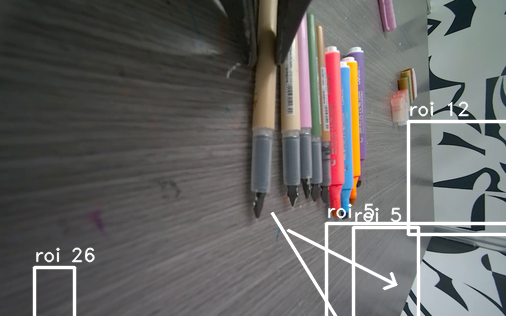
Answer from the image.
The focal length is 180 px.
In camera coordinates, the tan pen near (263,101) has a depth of 9.3 centimeters.
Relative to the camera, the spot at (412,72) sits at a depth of 33.6 centimeters.
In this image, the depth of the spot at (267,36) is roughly 9.2 centimeters.
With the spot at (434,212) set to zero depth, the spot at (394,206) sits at -36.3 centimeters.
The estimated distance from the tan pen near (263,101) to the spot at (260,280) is 9.3 centimeters.
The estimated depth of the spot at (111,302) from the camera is 5.9 centimeters.
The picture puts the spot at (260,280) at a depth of 10.1 centimeters.
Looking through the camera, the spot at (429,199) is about 55.0 centimeters away.
